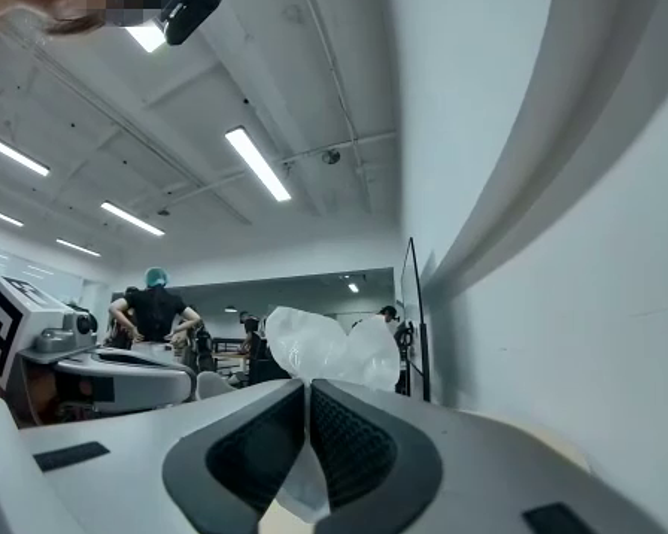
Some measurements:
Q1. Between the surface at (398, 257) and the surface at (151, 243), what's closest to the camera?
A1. The surface at (398, 257)

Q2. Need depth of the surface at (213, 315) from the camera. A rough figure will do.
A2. 558 cm

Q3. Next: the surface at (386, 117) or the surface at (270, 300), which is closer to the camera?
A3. The surface at (386, 117)

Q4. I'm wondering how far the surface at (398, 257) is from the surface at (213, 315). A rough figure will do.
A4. 497 cm

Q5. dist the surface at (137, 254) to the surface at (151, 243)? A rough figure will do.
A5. 65 cm

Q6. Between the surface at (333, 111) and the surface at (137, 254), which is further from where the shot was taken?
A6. The surface at (137, 254)

